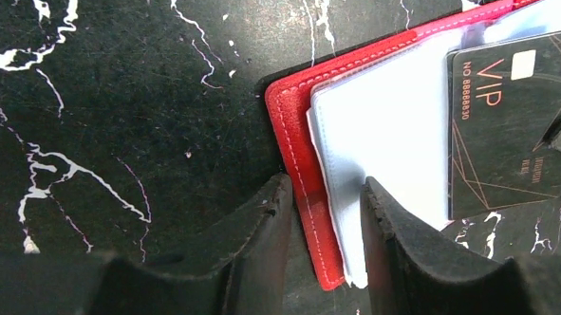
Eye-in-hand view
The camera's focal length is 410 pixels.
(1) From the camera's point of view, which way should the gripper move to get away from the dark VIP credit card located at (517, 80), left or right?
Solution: Left
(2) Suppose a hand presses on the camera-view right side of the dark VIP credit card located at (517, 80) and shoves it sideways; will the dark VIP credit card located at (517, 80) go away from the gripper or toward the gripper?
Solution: Toward the gripper
